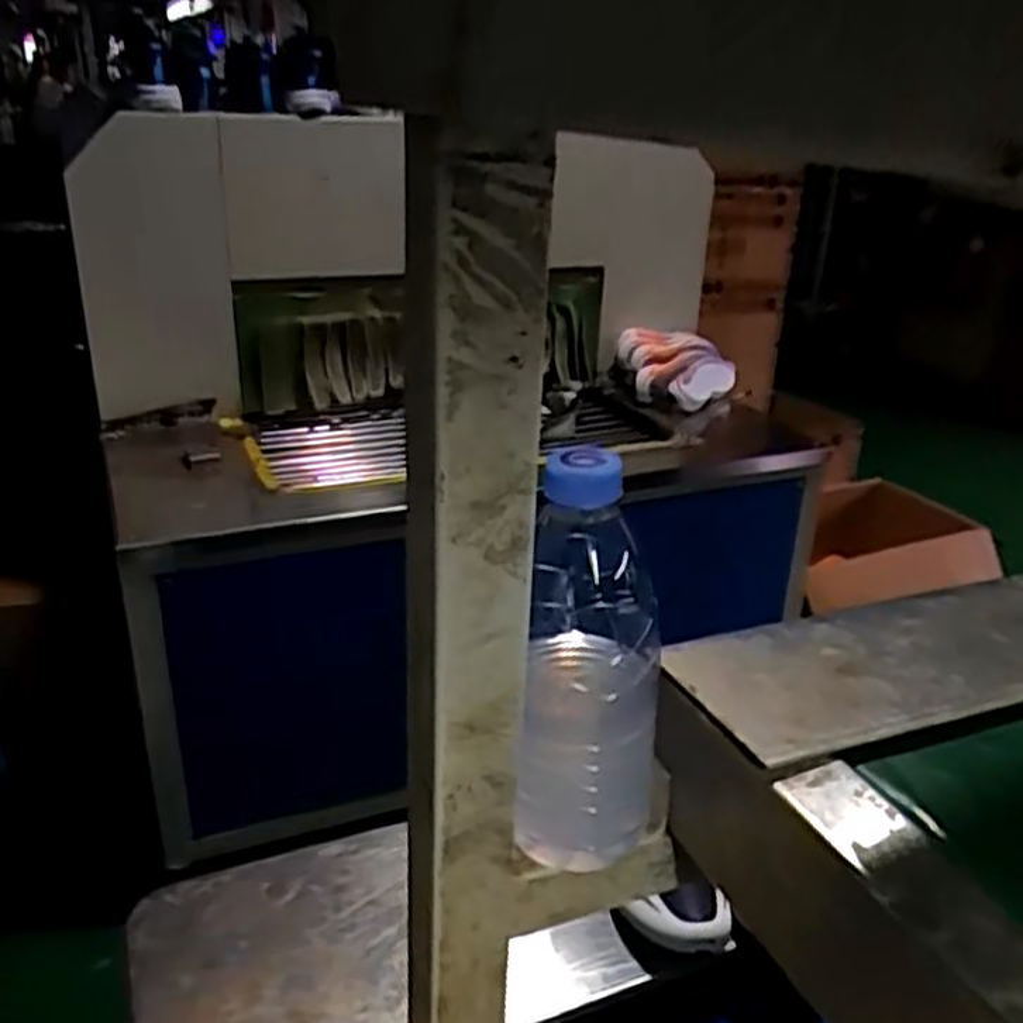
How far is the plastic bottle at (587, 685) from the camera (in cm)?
42.5
